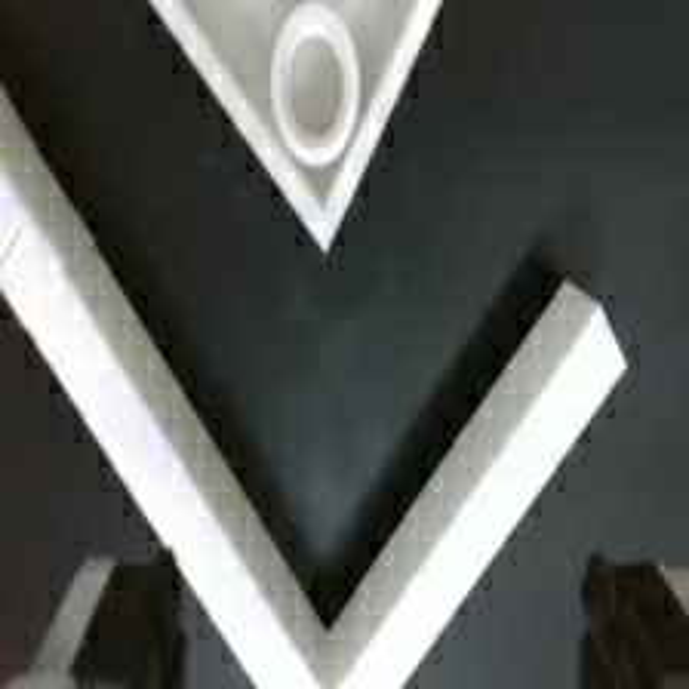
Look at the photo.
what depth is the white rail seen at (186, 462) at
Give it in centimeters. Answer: 20.2 cm
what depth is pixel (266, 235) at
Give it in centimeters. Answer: 21.4 cm
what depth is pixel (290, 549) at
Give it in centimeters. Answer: 23.8 cm
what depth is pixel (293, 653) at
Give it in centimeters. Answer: 21.6 cm
